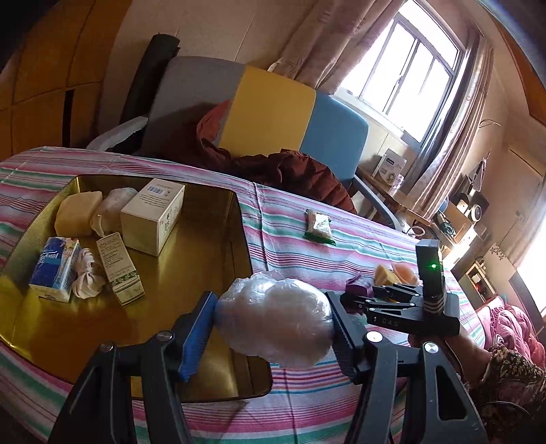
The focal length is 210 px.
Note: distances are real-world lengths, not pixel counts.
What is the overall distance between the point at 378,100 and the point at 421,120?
0.515 meters

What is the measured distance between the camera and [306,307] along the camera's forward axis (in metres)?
0.095

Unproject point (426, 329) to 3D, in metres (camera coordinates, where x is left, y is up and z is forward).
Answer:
(-0.180, -0.104, 0.171)

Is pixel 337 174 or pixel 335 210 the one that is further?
pixel 337 174

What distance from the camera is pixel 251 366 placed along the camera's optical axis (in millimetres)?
161

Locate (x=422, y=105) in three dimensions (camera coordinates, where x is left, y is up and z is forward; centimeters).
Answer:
(-132.2, 113.9, 114.5)

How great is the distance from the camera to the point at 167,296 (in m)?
0.199

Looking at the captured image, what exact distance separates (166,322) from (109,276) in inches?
2.84

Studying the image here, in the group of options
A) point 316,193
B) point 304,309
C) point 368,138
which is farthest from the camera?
point 368,138

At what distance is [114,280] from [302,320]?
0.168m

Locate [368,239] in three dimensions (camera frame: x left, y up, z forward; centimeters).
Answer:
(-26.3, -0.2, 50.8)

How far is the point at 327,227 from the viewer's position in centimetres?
40.1

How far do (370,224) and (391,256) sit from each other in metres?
0.142

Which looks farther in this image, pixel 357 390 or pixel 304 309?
pixel 357 390

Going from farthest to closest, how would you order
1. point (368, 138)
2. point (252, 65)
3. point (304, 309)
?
1. point (368, 138)
2. point (252, 65)
3. point (304, 309)

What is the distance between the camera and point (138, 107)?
0.741 metres

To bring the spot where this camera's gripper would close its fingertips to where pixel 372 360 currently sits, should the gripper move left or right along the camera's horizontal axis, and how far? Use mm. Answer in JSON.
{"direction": "right", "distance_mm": 40}

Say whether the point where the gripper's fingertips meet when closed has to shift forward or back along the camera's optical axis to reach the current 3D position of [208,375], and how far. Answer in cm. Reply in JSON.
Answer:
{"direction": "forward", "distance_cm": 2.4}

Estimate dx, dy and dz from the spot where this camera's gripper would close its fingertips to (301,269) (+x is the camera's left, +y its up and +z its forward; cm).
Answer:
(-5.0, -1.3, 17.9)

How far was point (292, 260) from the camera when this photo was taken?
1.056ft

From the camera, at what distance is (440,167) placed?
1249 mm

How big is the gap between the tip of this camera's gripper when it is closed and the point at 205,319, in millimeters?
46

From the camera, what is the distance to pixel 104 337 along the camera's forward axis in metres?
0.136

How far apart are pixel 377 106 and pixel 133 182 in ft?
5.430

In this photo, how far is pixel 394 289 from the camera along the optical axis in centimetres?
27.5

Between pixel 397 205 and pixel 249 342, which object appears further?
pixel 397 205

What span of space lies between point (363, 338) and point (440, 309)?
0.614 feet
